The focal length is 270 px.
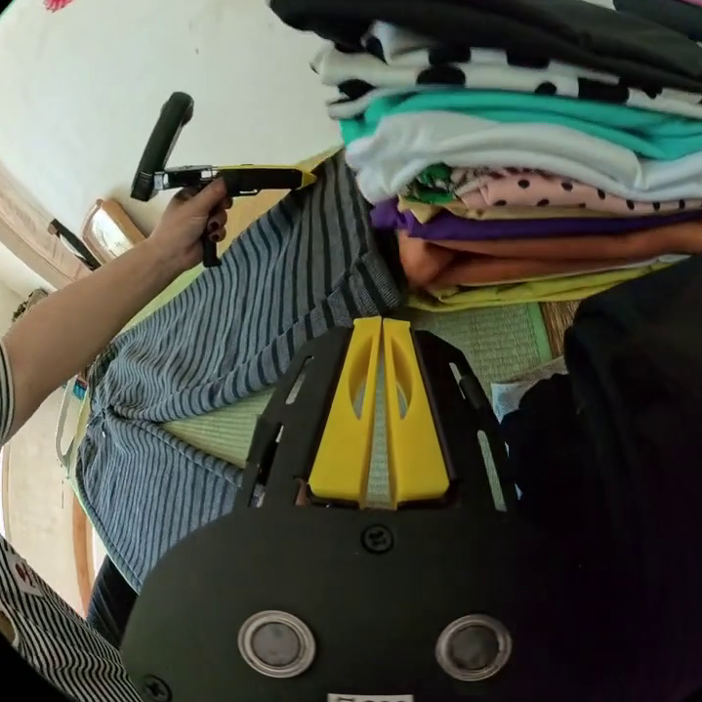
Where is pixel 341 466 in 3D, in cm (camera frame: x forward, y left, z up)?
(6.7, 0.3, -2.9)

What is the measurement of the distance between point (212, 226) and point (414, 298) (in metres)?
0.242

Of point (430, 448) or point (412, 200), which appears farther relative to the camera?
point (412, 200)

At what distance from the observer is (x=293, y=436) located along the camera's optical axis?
0.241 feet

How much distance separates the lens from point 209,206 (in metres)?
0.261

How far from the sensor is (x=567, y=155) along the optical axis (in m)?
0.094

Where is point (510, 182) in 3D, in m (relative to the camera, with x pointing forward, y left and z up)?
(0.121, -0.090, 0.097)

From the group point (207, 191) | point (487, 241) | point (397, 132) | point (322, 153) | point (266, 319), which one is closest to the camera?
point (397, 132)

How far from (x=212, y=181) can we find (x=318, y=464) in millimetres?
325

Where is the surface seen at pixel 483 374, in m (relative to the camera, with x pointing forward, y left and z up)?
(0.196, -0.102, -0.019)

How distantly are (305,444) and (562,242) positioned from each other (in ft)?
0.663

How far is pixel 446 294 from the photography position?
8.34 inches

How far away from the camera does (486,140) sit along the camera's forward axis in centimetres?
10.1

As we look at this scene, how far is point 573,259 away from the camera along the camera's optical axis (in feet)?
0.502

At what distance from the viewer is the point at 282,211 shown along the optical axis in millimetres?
383

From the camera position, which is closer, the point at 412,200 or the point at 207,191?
the point at 412,200

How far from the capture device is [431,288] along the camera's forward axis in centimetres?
20.6

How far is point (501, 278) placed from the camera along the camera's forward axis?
0.178 meters

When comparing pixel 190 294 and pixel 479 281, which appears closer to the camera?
pixel 479 281

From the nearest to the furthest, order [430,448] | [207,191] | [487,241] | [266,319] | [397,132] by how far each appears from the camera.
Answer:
1. [430,448]
2. [397,132]
3. [487,241]
4. [207,191]
5. [266,319]

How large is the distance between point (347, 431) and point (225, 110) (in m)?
0.737

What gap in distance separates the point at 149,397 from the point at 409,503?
57.6cm

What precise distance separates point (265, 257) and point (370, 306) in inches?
10.78
